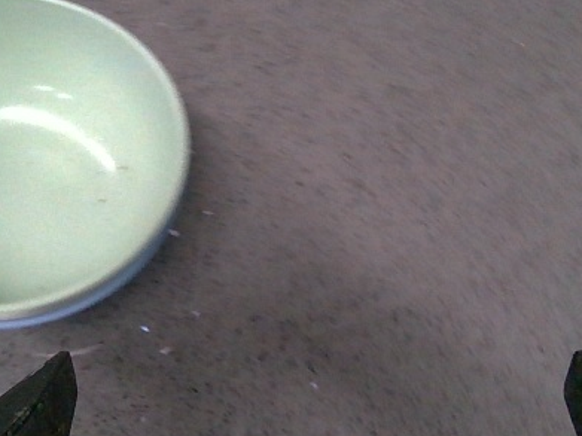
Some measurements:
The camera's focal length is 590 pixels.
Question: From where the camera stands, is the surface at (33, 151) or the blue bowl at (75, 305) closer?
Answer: the blue bowl at (75, 305)

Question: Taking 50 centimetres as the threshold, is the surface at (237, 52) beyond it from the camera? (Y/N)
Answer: N

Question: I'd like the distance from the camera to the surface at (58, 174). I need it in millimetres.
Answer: approx. 266 millimetres

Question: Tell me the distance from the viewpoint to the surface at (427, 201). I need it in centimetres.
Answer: approx. 31.4 centimetres

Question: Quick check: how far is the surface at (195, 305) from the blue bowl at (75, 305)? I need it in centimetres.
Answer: approx. 7.5 centimetres

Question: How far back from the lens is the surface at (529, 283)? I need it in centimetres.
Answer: approx. 31.0 centimetres

